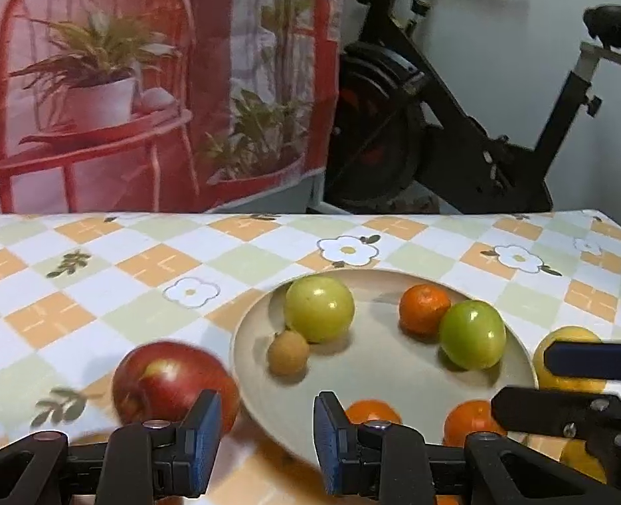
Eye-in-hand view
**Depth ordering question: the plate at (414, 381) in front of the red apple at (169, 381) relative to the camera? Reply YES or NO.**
NO.

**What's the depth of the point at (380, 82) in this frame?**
135.1 cm.

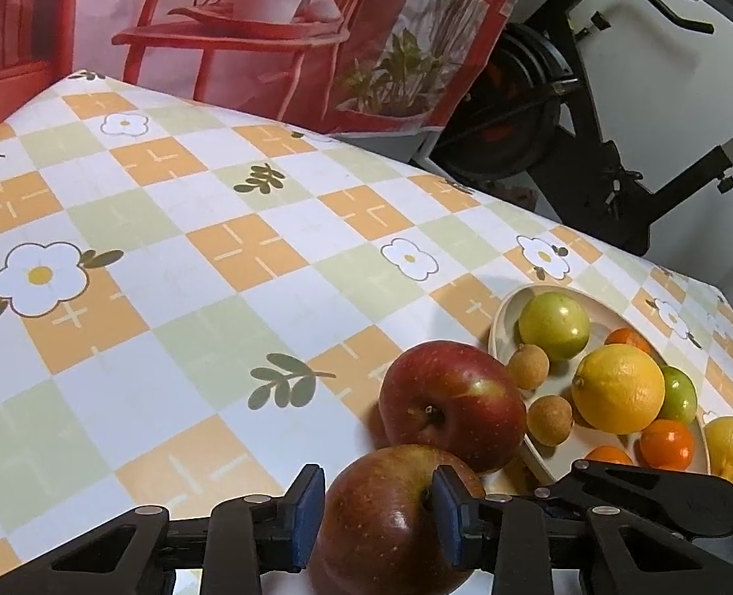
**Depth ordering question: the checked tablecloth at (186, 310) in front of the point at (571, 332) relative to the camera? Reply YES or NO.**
YES.

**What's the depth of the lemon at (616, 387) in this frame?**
26.3 cm.

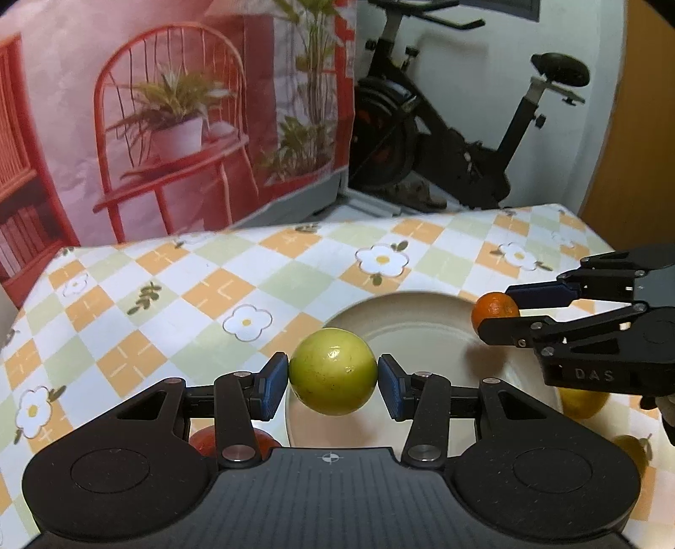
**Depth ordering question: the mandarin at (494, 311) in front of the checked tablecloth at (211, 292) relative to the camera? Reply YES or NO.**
YES.

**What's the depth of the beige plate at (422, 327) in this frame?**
25.7 cm.

